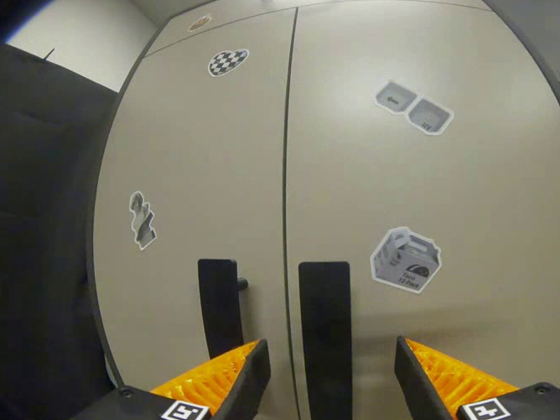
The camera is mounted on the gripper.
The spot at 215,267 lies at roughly 165 mm from the camera.
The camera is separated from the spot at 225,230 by 205 mm.
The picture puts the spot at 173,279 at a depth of 215 mm.
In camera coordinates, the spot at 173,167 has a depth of 237 mm.
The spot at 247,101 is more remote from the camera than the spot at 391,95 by 43 mm.
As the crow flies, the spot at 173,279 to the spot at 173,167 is 114 mm.
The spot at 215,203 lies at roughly 213 mm from the camera.
